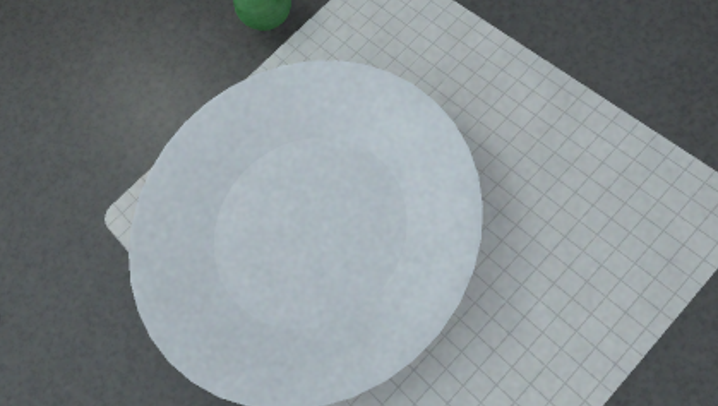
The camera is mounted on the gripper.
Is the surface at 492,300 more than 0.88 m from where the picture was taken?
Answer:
Nope
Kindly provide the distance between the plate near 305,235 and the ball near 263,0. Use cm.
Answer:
16.3 cm
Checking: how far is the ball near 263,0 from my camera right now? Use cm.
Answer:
47.3 cm
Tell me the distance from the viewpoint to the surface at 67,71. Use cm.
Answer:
53.6 cm
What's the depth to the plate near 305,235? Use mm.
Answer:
435 mm
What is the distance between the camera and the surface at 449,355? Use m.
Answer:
0.394 m
